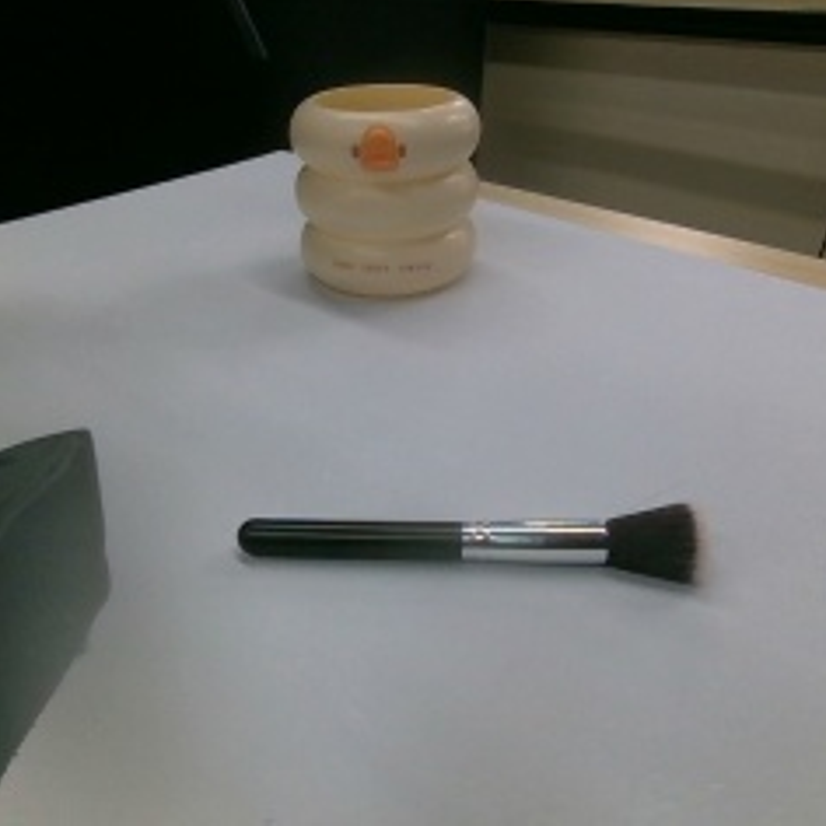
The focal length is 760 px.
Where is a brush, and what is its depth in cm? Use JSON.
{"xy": [642, 540], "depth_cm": 23.6}
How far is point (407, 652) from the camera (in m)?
0.217
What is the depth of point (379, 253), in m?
0.404
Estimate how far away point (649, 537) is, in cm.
23.6
